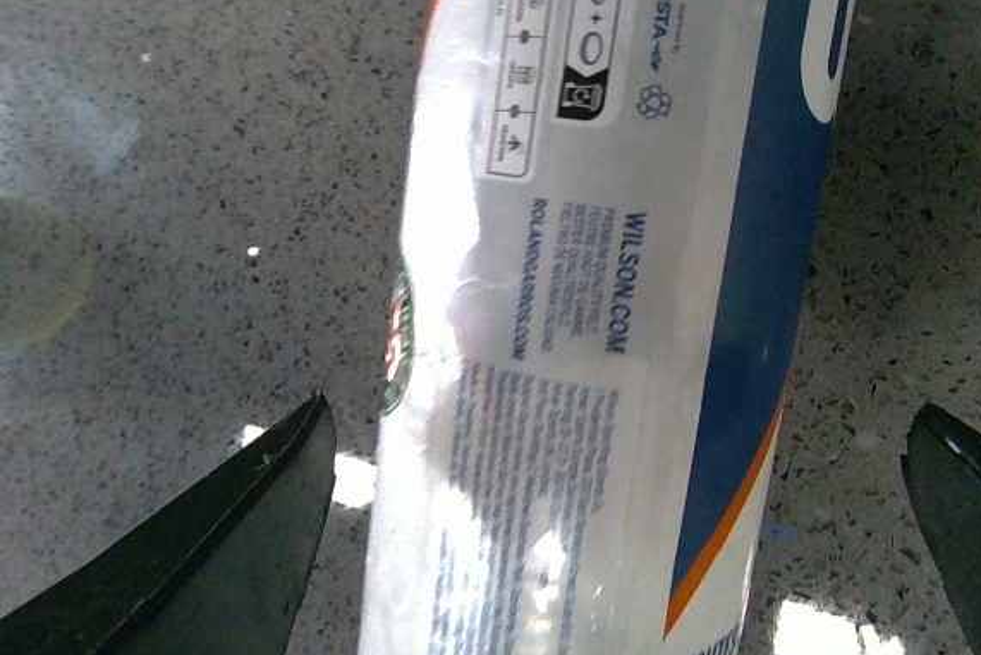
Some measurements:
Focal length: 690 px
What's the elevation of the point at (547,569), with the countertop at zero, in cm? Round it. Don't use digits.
seven centimetres
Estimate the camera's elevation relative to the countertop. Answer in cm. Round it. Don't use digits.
sixteen centimetres
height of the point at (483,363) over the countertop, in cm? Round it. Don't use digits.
seven centimetres
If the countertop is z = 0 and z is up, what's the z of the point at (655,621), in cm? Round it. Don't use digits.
six centimetres
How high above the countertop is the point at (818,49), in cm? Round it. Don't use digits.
five centimetres
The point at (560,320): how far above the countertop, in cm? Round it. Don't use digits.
seven centimetres
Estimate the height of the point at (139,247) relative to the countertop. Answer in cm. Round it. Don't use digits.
zero centimetres
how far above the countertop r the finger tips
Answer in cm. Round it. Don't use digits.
seven centimetres
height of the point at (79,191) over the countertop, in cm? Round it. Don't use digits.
zero centimetres
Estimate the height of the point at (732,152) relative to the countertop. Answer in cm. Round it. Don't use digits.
six centimetres
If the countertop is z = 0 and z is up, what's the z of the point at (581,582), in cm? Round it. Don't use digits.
seven centimetres
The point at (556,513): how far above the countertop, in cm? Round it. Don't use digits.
seven centimetres
